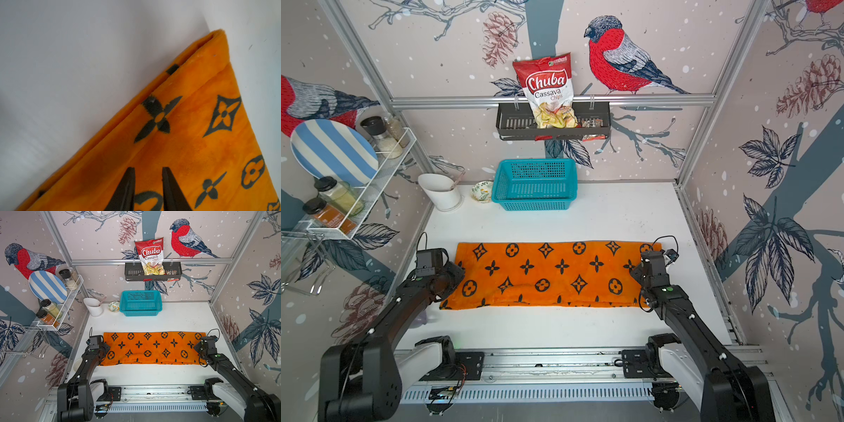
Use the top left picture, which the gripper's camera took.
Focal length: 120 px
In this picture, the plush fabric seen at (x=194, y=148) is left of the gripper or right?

Right, judging by the image.

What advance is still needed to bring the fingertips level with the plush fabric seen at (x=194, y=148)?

Approx. 4.1 centimeters.

